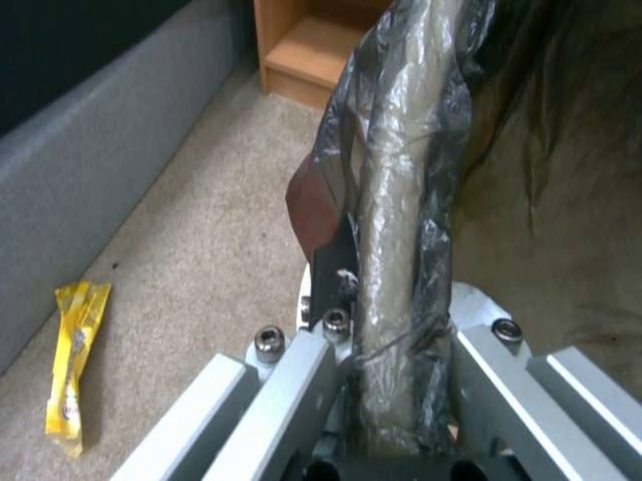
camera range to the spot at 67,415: 0.374 m
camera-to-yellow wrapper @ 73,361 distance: 0.401 m
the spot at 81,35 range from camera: 0.417 m
